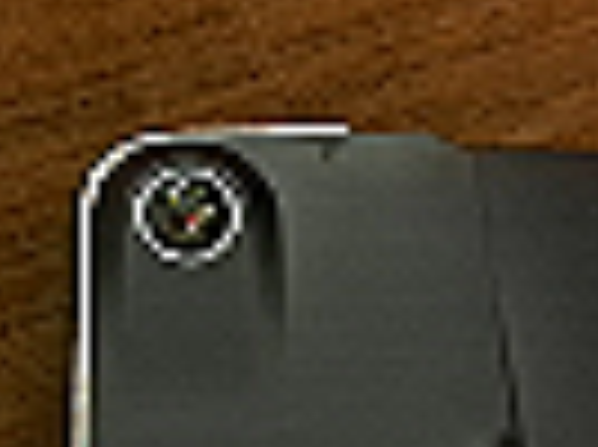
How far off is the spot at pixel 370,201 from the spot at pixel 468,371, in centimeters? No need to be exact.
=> 11
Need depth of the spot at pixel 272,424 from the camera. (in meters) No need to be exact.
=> 0.43
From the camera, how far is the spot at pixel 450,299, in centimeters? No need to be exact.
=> 45
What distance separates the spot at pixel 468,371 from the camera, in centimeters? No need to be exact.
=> 44
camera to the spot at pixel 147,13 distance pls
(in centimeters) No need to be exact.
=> 82
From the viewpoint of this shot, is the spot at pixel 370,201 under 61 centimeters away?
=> yes
